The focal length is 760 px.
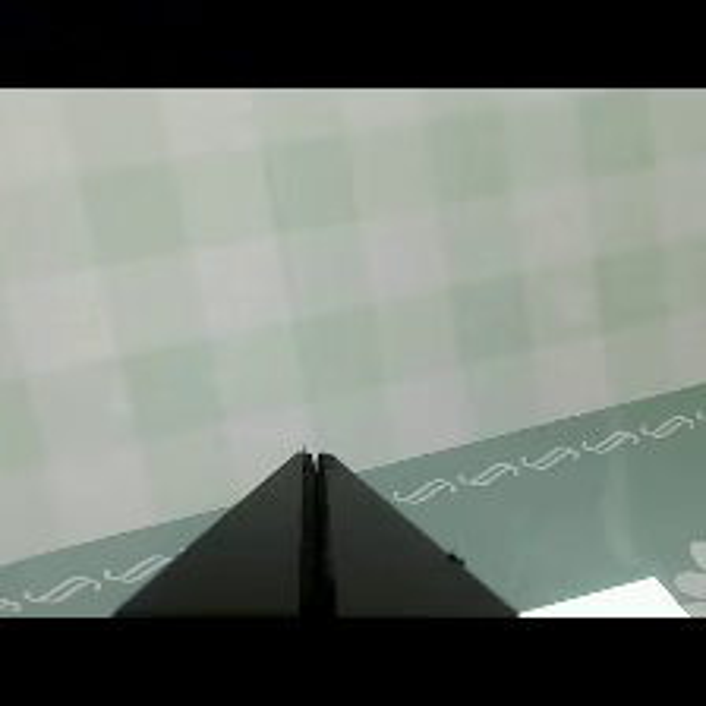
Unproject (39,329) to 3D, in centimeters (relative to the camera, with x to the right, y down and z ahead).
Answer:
(-12.3, -1.5, 32.2)

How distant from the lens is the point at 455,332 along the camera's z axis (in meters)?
0.370

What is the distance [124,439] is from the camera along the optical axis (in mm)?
336

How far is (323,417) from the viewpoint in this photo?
0.358m

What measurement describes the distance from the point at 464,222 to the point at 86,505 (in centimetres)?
21.9

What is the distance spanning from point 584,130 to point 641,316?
0.100 meters

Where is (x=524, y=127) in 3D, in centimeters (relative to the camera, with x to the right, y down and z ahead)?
(9.5, -11.5, 36.7)

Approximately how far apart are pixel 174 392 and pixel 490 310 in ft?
0.515

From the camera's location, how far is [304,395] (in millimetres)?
354

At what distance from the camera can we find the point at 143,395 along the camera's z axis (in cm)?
33.6

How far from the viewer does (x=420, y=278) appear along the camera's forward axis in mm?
362

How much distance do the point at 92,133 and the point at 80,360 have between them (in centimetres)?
9.6

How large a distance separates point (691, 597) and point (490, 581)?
0.405 feet

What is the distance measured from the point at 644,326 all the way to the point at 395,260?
0.464 feet

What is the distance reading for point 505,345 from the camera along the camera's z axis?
0.377 meters

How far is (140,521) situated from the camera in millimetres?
342

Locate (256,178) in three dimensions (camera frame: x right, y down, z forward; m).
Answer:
(-0.032, -0.084, 0.338)

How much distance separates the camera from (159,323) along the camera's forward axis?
0.334m
